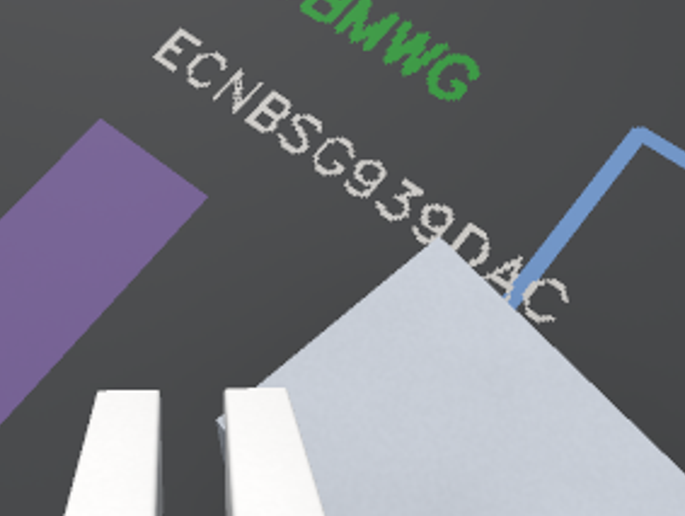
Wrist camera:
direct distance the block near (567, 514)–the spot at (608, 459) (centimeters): 0.8
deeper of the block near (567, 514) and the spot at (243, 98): spot at (243, 98)
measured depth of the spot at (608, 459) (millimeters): 144
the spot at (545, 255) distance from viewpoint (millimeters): 176
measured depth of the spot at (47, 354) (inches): 6.6
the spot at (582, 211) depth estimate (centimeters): 17.9
